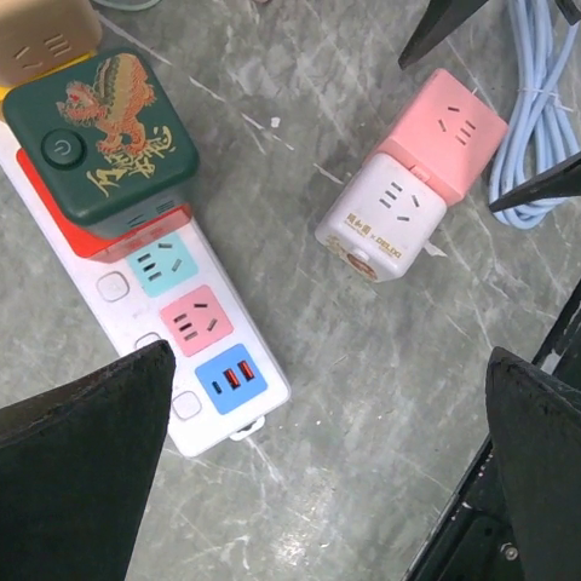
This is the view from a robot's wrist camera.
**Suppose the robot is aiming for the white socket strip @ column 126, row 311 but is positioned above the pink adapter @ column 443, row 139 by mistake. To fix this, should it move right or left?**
Left.

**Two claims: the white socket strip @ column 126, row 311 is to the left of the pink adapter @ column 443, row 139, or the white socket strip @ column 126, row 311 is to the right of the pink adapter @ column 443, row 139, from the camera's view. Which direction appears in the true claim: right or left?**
Left.

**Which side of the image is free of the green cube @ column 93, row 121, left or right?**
Right.

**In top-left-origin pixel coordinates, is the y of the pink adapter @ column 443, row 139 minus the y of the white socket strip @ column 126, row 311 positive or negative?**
Negative.

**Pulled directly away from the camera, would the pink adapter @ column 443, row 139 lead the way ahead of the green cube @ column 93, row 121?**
Yes.

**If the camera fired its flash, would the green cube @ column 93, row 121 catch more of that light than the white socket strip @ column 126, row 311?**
Yes.

